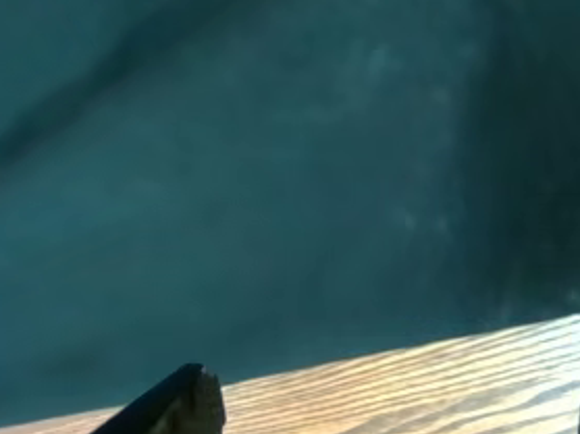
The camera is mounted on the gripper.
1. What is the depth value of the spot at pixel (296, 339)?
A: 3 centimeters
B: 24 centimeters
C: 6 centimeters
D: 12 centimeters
B
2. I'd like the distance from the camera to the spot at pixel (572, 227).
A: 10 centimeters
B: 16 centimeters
B
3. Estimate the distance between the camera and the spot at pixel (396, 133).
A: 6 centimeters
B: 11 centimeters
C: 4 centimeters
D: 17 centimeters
D
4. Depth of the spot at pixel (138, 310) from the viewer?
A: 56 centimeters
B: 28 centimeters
B
